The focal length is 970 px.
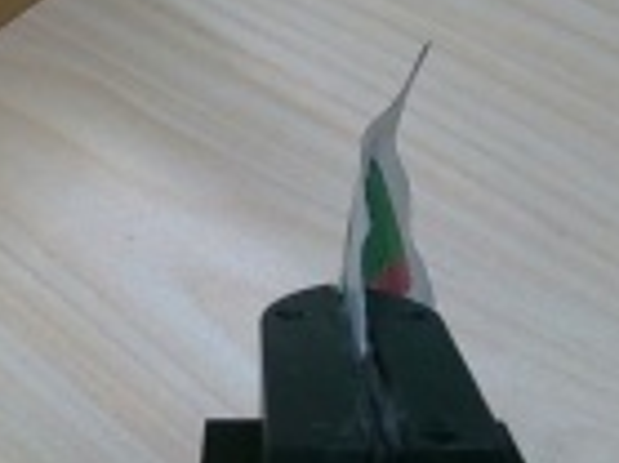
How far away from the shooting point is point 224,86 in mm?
228

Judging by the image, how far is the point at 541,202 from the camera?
8.30 inches

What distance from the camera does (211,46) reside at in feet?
0.775

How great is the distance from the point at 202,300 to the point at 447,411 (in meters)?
0.115

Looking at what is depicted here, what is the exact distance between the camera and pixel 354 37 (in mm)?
240

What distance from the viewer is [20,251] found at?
0.196m

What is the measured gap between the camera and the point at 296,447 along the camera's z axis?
0.077 m

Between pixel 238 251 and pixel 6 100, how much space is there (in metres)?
0.069

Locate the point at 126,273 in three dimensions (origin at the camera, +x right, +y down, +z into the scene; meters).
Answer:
(-0.037, 0.009, 0.194)

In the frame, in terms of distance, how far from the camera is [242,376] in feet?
0.595

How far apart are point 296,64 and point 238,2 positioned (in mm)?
27

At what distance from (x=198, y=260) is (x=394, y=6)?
9.1 cm

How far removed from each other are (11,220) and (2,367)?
0.117ft

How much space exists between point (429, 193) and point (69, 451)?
9.3 centimetres

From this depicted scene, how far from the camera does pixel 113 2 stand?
0.802 feet

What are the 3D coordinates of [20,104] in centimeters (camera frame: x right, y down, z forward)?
(-6.7, -2.9, 22.2)

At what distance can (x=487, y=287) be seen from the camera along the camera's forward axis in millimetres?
197

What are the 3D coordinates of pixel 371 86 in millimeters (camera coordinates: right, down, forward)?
(14, -33, 230)
